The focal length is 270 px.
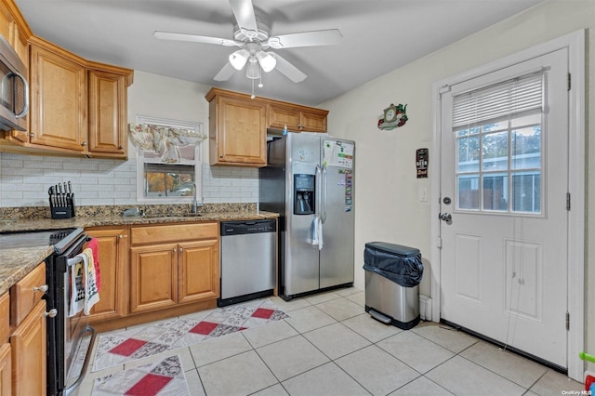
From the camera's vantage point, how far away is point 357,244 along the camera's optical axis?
3.43 metres

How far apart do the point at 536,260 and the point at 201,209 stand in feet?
10.3

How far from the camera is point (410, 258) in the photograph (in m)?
2.39

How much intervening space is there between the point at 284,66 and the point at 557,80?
6.25 feet

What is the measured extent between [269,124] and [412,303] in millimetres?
2485

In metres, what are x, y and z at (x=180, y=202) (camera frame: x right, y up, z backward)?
(-1.35, -0.05, -3.18)

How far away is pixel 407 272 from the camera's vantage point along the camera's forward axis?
2379 millimetres

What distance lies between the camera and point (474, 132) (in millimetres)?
2262

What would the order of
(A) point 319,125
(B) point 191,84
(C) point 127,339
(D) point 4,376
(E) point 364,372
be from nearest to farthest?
(D) point 4,376 → (E) point 364,372 → (C) point 127,339 → (B) point 191,84 → (A) point 319,125

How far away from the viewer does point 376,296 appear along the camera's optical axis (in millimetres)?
2617

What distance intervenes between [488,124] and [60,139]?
349 cm

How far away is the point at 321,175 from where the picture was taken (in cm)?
314

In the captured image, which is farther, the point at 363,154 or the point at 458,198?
the point at 363,154

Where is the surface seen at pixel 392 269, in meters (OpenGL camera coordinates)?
(0.86, -0.64, -2.47)

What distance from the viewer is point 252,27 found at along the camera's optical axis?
1726 mm

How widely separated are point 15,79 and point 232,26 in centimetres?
143

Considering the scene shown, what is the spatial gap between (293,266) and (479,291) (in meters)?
1.72

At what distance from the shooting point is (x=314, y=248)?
10.3ft

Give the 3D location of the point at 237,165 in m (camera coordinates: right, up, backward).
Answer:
(-0.72, 0.39, -3.30)

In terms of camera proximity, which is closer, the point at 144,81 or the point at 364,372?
the point at 364,372

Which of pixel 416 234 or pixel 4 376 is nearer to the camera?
pixel 4 376

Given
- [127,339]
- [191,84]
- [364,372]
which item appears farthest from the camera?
[191,84]

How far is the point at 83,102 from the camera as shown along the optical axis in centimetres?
245
